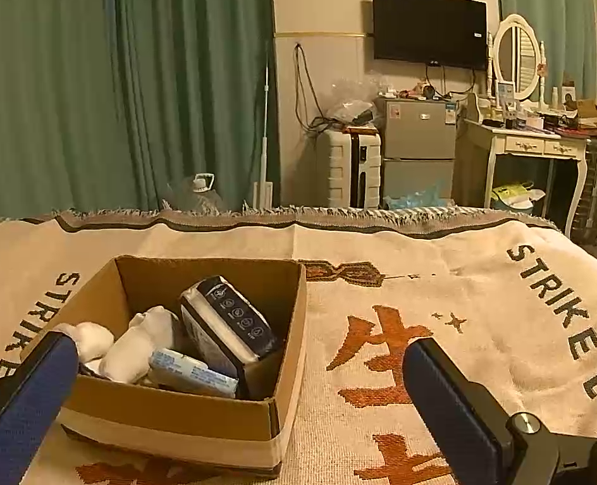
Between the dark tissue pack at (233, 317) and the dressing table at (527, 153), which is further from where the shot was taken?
the dressing table
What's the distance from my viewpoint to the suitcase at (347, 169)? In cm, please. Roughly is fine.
184 centimetres
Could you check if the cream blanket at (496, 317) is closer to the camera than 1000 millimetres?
yes
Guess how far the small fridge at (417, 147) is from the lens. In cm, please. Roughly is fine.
184 centimetres
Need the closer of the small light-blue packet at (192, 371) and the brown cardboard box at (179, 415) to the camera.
the brown cardboard box
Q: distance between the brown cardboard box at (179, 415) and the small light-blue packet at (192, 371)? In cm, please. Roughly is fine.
5 centimetres
